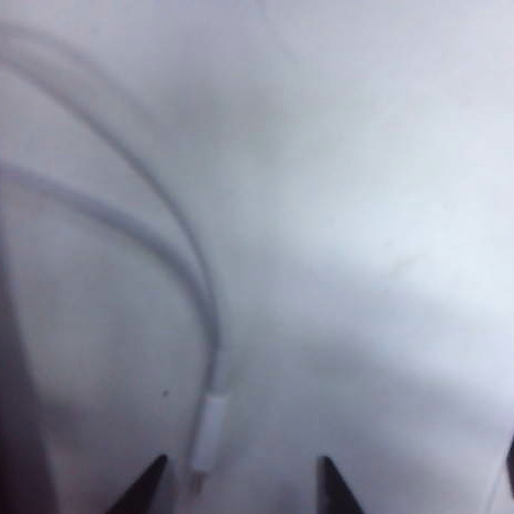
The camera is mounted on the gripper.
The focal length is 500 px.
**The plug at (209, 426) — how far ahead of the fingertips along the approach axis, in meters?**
0.026 m

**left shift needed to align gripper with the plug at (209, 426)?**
yes

